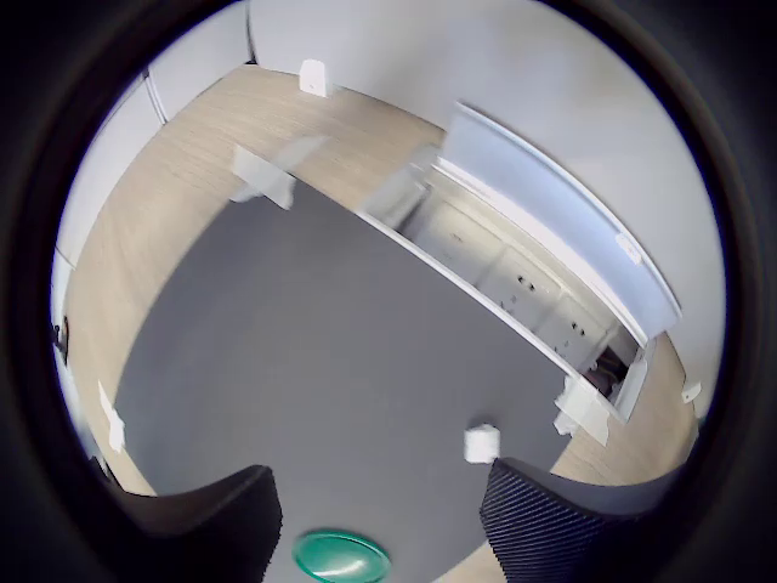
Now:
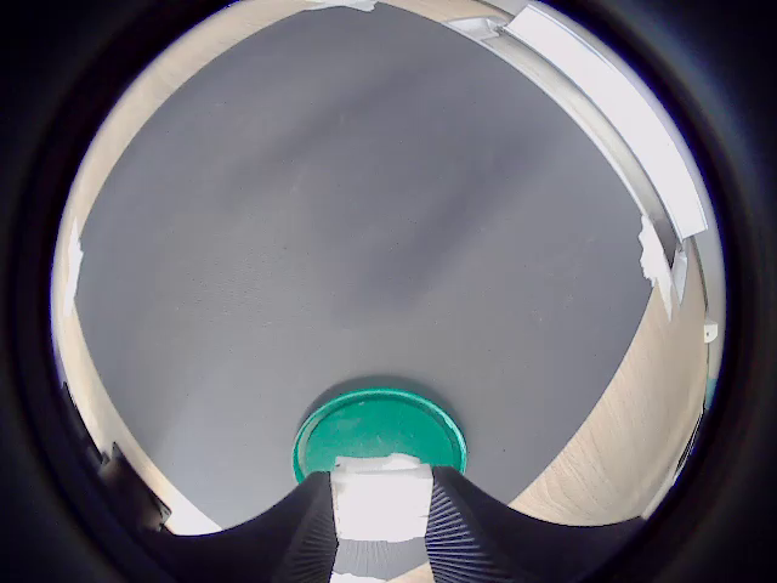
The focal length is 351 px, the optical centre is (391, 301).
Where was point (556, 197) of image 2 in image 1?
[452, 416]
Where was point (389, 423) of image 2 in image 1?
[345, 547]
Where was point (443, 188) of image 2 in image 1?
[357, 436]
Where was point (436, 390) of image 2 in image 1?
[369, 535]
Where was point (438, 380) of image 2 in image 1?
[369, 531]
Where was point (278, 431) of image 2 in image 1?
[290, 547]
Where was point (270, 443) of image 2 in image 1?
[287, 551]
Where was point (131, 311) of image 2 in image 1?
[189, 483]
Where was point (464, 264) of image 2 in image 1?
[375, 479]
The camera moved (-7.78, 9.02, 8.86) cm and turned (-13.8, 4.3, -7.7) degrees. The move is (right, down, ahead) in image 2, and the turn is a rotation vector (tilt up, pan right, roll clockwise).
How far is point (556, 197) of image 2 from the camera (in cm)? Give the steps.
In image 1: (452, 416)
Lens distortion: too large to triangulate
Depth by eye ≈ 16.8 cm
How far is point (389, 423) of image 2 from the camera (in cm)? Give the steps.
In image 1: (345, 547)
Lens distortion: too large to triangulate
Depth by eye ≈ 15.1 cm
